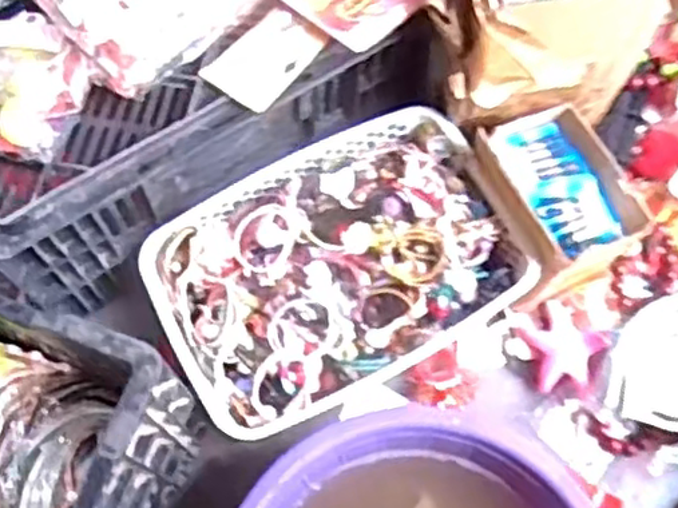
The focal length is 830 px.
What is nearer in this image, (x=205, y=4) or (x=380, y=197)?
(x=205, y=4)

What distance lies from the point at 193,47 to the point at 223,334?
0.718 ft

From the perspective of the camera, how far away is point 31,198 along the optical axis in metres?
0.60

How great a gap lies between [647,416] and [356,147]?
344 mm

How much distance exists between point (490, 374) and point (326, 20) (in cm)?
34.0

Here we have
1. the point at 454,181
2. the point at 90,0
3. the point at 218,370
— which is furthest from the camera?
the point at 454,181

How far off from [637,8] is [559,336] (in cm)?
28.4

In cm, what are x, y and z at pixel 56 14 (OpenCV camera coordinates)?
(-19.1, -16.2, 56.4)

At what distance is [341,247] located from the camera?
675 millimetres

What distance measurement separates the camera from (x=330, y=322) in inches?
25.54

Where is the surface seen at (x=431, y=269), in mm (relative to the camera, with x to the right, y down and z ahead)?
(76, 13, 688)

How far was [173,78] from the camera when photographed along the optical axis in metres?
0.63

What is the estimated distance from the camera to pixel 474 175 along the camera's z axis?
2.339ft

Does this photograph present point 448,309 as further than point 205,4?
Yes

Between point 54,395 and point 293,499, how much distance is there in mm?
194

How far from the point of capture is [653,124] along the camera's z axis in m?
0.82

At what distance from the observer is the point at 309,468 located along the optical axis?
641mm

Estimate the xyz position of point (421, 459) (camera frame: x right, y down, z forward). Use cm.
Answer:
(6.6, 16.4, 66.1)

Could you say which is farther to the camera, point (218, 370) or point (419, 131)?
point (419, 131)

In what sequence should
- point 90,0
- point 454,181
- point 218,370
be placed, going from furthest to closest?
point 454,181 → point 218,370 → point 90,0

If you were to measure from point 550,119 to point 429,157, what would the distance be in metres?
0.11

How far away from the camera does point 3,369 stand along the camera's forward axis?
24.38 inches

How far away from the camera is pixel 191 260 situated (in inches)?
26.83
